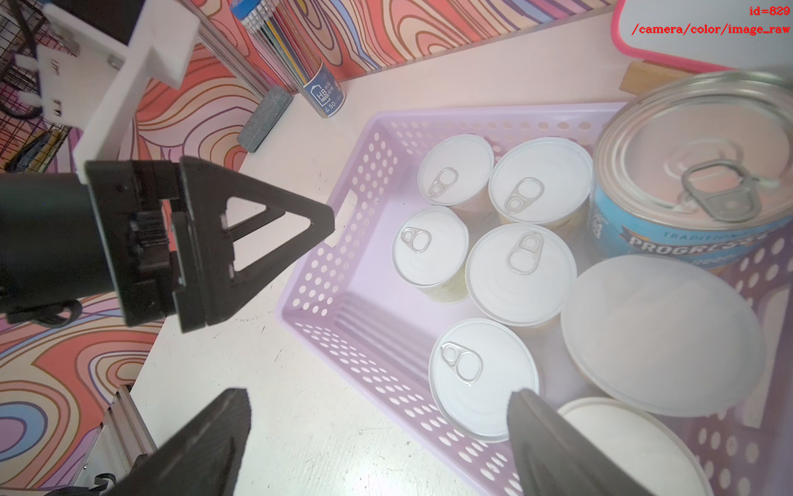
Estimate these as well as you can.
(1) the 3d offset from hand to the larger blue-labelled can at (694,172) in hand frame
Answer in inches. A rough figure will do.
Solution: 6 right, then 2 up, then 3 forward
